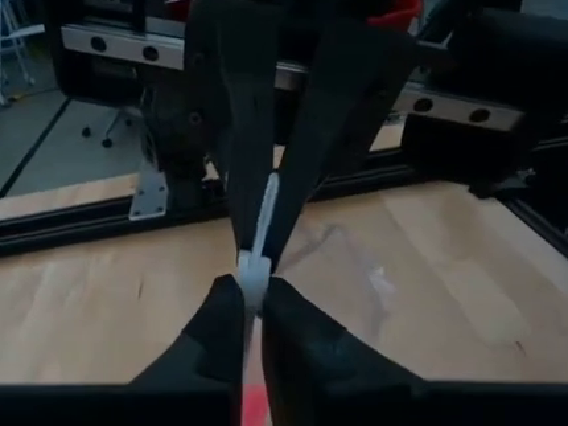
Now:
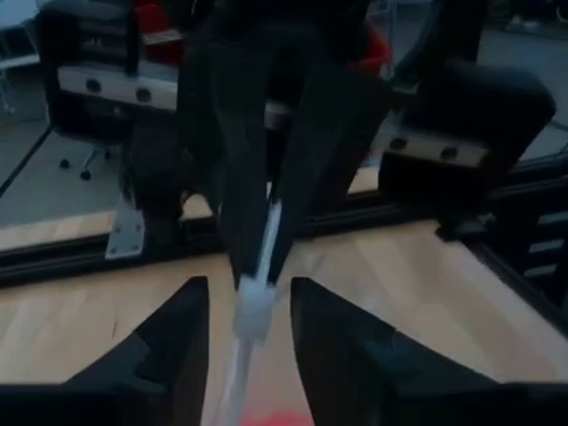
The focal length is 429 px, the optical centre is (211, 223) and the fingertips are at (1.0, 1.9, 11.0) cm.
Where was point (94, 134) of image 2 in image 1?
[102, 96]
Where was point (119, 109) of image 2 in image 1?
[134, 70]
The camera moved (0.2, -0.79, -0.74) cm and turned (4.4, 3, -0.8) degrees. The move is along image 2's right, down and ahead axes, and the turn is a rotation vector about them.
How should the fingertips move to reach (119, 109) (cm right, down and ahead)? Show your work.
Match in image 1: (134, 70)
Lens distortion: small
With the camera's turn undone = (134, 70) rotated by (-4.4, -3, 0.8) degrees = (115, 104)
Shift in y = 104 − 109 = -5 px, too small to triangulate
Depth ≈ 18.3 cm
Right of the camera = (x − centre x) × depth / focal length = (119 − 211) × 18.3 / 429 = -3.9 cm
Down from the camera = (y − centre y) × depth / focal length = (109 − 223) × 18.3 / 429 = -4.9 cm
From the fingertips = (right, down, depth) − fingertips = (-3.9, -4.9, 18.3) − (1.0, 1.9, 11.0) = (-4.9, -6.8, 7.3) cm
Between the fingers? no
